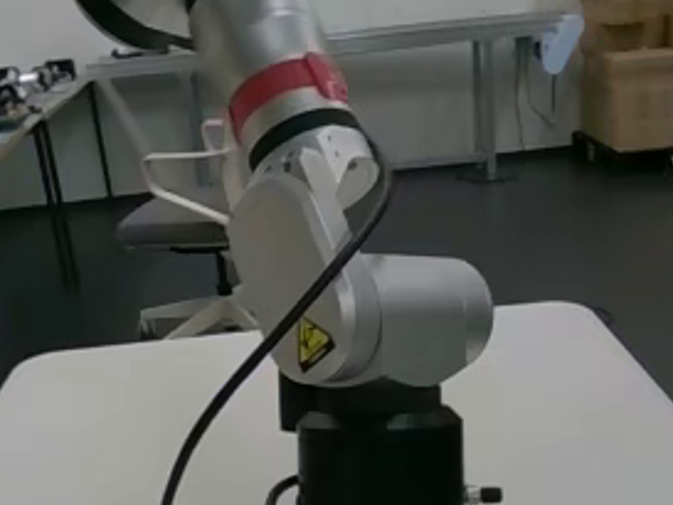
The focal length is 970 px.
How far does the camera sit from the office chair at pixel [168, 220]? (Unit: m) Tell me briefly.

2.652 m, roughly.

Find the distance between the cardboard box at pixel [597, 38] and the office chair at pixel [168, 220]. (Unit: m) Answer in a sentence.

It comes to 2.568 m.

